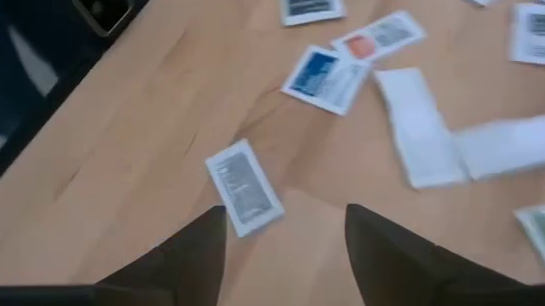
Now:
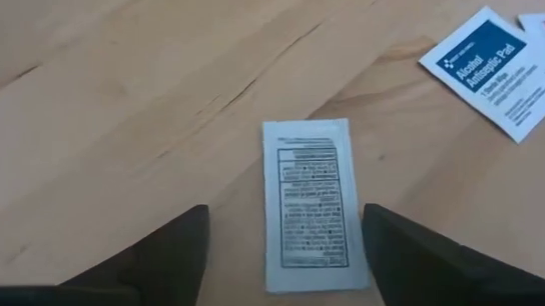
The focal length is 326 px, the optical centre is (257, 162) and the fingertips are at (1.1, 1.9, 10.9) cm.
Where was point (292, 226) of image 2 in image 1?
[239, 202]
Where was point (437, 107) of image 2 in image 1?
[295, 112]
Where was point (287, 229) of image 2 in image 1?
[237, 205]
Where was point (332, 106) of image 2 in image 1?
[239, 133]
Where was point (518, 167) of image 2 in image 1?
[344, 129]
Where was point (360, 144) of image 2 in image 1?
[257, 147]
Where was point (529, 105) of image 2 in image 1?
[343, 93]
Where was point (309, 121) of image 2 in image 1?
[228, 148]
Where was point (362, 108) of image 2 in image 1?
[255, 128]
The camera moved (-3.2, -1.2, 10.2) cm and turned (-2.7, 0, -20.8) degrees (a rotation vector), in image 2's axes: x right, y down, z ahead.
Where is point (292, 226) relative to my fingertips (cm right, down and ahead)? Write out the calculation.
Same point in image 1: (239, 202)
Lens distortion: small
Without the rotation = (239, 202) rotated by (2.7, 0, 20.8) degrees = (229, 178)
Parallax in x = 229 - 292 = -63 px
Pixels from centre = 229 - 257 = -28 px
Depth = (focal length * move right - pixels from centre * move ahead) / parallax = (326 * (-3.2) - (-28) * 10.2) / (-63) = (-1043.2 - (-285.6)) / (-63) = -757.6 / (-63) = 12.0 cm
Right of the camera = (x - centre x) * depth / focal length = (292 - 257) * 12.0 / 326 = 1.3 cm
Down from the camera = (y - centre y) * depth / focal length = (226 - 162) * 12.0 / 326 = 2.4 cm
From the fingertips = (right, down, depth) - fingertips = (1.3, 2.4, 12.0) - (1.1, 1.9, 10.9) = (0.2, 0.5, 1.1) cm
Between the fingers? maybe
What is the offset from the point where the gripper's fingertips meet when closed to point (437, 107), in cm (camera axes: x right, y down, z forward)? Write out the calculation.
Same point in image 1: (295, 112)
Lens distortion: small
Without the rotation = (295, 112) rotated by (2.7, 0, 20.8) degrees = (313, 113)
Parallax in x = 313 - 437 = -124 px
Pixels from centre = 313 - 257 = 56 px
Depth = (focal length * move right - pixels from centre * move ahead) / parallax = (326 * (-3.2) - 56 * 10.2) / (-124) = (-1043.2 - 571.2) / (-124) = -1614.4 / (-124) = 13.0 cm
Right of the camera = (x - centre x) * depth / focal length = (437 - 257) * 13.0 / 326 = 7.2 cm
Down from the camera = (y - centre y) * depth / focal length = (107 - 162) * 13.0 / 326 = -2.2 cm
From the fingertips = (right, down, depth) - fingertips = (7.2, -2.2, 13.0) - (1.1, 1.9, 10.9) = (6.1, -4.1, 2.1) cm
Between the fingers? no
